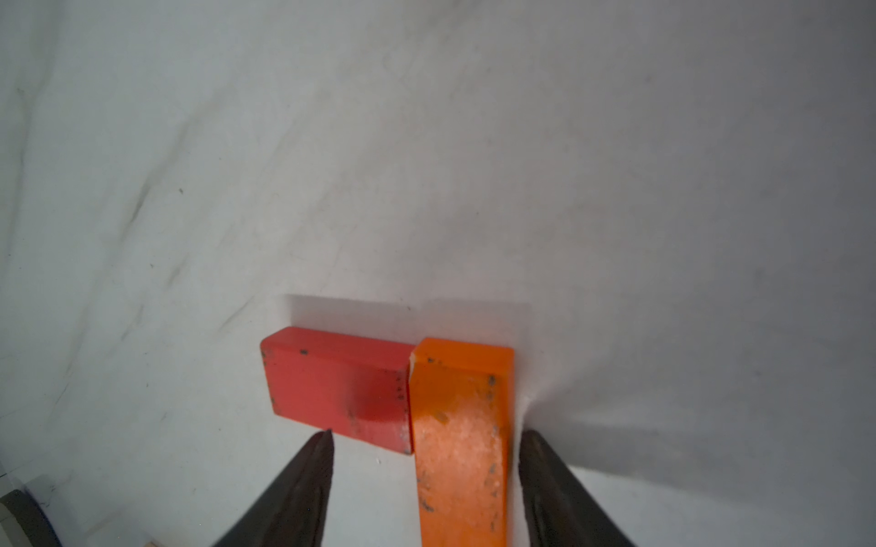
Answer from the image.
(1) How far do the fingertips need to slide left or right to match up with the red block @ (336, 377)? No need to be exact.
Solution: left: 30 millimetres
(2) If I want the fingers aimed exactly at the orange block @ (460, 386), how do I shift them without going forward? No need to be exact.
Solution: right: 8 millimetres and up: 26 millimetres
(3) Along the approach axis only, how far from the fingertips to the red block @ (336, 377)? No need to be exact.
Solution: approx. 13 millimetres
(4) As viewed from the wrist camera, by how much is the red block @ (336, 377) above or below the gripper's line? No need to be exact.
Solution: up: 15 millimetres
(5) please estimate depth for the orange block @ (460, 386)
No need to be exact.
Solution: approx. 82 millimetres
